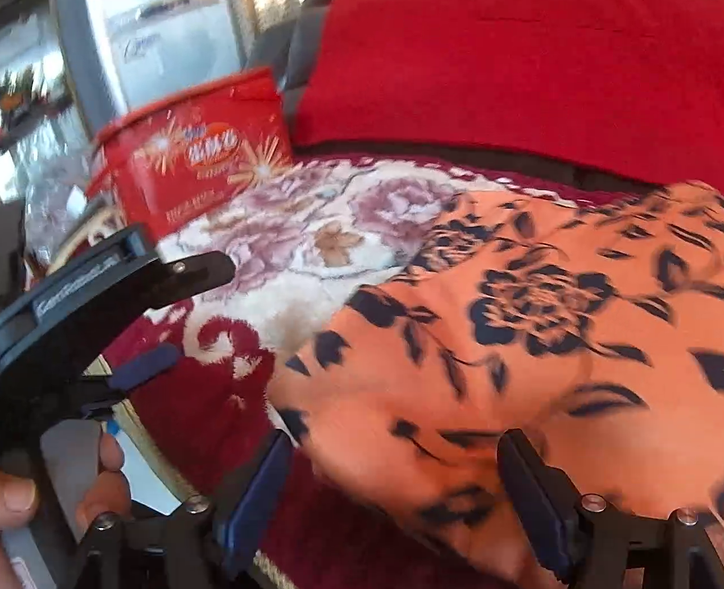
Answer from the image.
Which one's nearer, point (216, 314) or point (583, 82)?
Point (216, 314)

What's the distance to point (432, 88) from the camera position?
About 490 millimeters

What's the depth of point (551, 170) in this frame?
About 415 millimeters

Depth-wise, point (141, 551) or point (576, 279): which comes first?
Point (141, 551)

Could you work out the distance between point (432, 88) and point (216, 314)?
About 468 millimeters

What's the camera's distance to point (679, 358)?
About 94 millimeters

